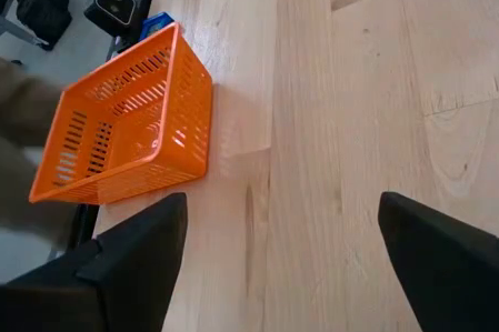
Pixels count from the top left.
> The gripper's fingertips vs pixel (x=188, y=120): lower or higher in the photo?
lower
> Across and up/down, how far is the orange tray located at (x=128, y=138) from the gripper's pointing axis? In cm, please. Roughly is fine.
13 cm to the left; 5 cm down
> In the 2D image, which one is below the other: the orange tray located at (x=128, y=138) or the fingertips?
the fingertips
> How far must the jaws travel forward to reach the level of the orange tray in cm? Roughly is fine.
22 cm
